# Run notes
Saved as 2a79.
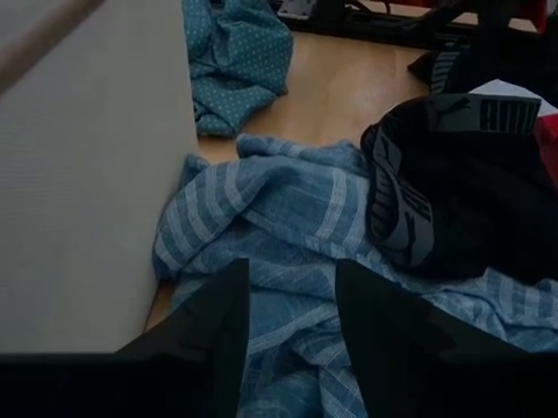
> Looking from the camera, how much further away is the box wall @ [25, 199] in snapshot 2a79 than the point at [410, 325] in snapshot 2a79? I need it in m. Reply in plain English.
Around 0.047 m, I think.
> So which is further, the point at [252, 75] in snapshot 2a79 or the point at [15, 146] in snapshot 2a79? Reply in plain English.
The point at [252, 75] in snapshot 2a79, by depth.
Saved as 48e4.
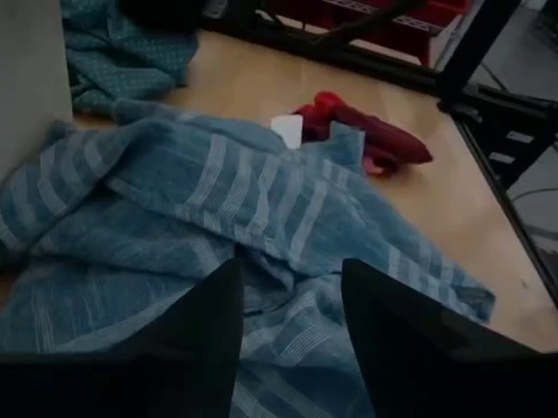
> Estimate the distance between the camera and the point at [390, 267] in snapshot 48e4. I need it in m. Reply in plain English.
0.220 m, roughly.
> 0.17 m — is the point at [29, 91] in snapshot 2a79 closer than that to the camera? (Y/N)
Y
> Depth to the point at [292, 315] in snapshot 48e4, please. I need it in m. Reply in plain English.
The depth is 0.158 m.
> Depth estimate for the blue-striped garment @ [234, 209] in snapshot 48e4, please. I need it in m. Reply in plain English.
Close to 0.170 m.
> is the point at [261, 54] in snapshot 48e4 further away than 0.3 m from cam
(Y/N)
Y
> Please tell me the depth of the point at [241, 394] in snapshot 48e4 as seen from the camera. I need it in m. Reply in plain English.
0.172 m, roughly.
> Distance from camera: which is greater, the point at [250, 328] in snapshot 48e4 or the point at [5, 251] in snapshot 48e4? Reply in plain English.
The point at [5, 251] in snapshot 48e4.
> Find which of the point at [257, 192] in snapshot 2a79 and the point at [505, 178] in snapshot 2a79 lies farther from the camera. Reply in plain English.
It's the point at [505, 178] in snapshot 2a79.
